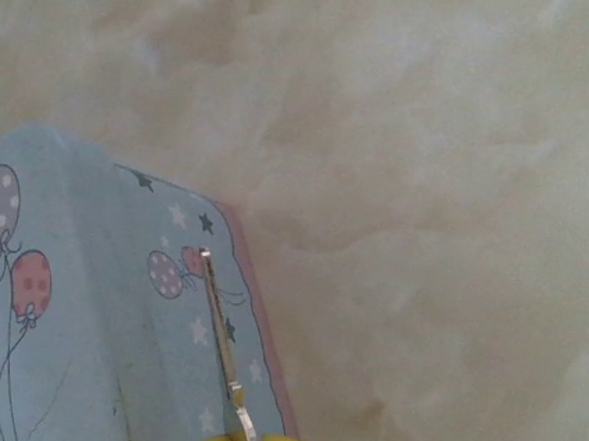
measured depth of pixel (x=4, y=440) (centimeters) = 9
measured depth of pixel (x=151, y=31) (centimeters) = 19
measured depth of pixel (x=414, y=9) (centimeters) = 16
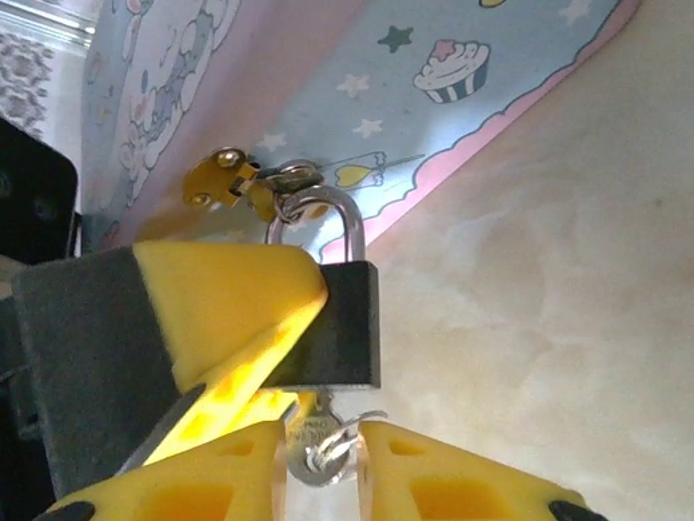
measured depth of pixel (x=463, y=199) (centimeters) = 15
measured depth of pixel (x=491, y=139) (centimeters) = 14
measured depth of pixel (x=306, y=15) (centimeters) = 9
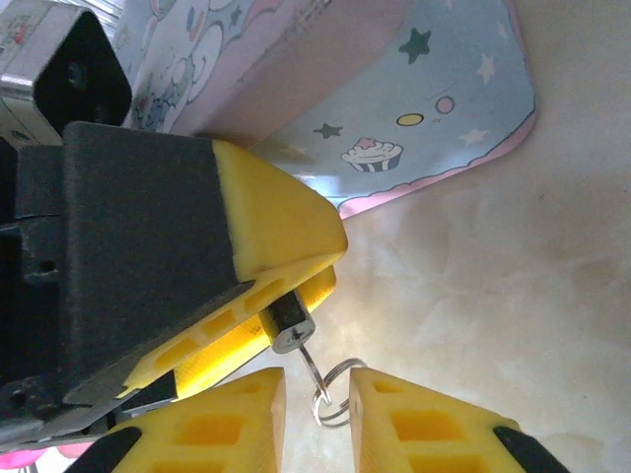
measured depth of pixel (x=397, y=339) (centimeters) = 13
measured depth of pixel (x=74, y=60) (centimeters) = 11
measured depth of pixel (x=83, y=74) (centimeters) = 12
